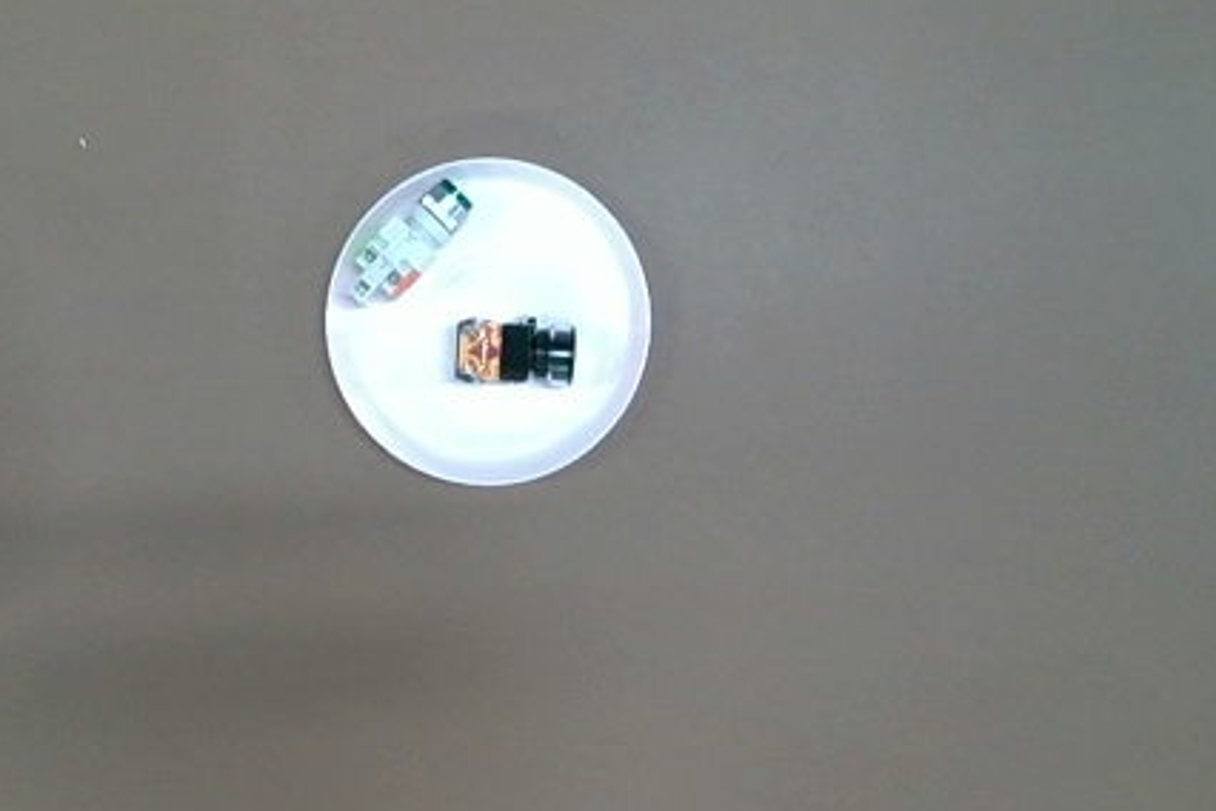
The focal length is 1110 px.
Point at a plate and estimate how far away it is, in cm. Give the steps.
Position in the image: (540, 249)
Opposite edges: (488, 158), (488, 484)
Span in pixels = 484 − 158 = 326 px
Real span ≈ 18.5 cm
Depth = focal length × real span ÷ span in pixels = 1110 × 18.5 ÷ 326 = 63.0 cm
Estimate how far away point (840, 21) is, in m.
0.618
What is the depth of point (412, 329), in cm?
64.5
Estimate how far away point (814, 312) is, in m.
0.639
